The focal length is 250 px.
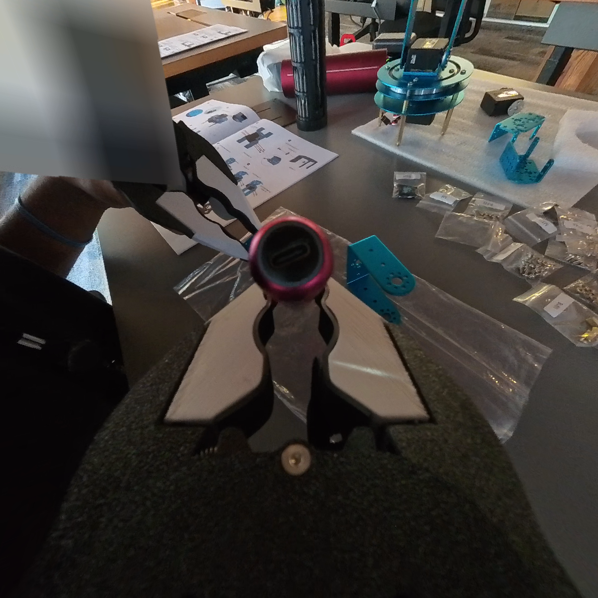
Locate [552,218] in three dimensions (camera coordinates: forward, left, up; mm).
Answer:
(264, -267, 85)

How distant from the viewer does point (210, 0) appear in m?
2.751

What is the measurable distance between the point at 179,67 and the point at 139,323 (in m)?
1.001

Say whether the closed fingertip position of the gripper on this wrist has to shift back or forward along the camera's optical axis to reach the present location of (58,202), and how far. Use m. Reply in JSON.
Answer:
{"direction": "forward", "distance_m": 0.121}

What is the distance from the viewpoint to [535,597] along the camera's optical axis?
0.036m

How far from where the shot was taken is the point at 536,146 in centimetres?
34.0

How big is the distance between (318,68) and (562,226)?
0.389 metres

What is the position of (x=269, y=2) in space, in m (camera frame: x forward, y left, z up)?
(2.041, 0.242, 2.411)

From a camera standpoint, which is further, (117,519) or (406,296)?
(406,296)

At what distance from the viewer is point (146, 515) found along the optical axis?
44 millimetres

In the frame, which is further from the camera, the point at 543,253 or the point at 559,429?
the point at 543,253

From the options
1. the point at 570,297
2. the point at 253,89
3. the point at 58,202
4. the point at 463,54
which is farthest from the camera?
the point at 463,54

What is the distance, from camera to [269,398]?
7.7cm

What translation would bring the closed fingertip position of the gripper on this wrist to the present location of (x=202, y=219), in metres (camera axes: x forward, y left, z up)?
(0.087, 0.091, 0.061)

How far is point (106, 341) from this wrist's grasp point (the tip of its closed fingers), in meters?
0.227

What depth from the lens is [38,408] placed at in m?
0.174

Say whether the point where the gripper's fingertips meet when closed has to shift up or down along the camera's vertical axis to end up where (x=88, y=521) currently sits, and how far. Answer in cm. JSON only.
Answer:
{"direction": "down", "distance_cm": 5.6}

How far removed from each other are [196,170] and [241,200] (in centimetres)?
4.8

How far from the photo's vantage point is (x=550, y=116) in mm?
371

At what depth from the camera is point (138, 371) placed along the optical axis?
23.6cm

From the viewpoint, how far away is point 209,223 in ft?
0.793

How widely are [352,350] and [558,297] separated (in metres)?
0.248

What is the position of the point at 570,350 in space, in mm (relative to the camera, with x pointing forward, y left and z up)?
(198, -214, -40)

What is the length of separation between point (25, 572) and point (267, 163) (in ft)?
1.540

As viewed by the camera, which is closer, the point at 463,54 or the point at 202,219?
the point at 202,219

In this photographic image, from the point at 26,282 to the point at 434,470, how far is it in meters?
0.319

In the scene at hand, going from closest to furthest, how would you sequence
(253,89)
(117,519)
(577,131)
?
(117,519) → (577,131) → (253,89)
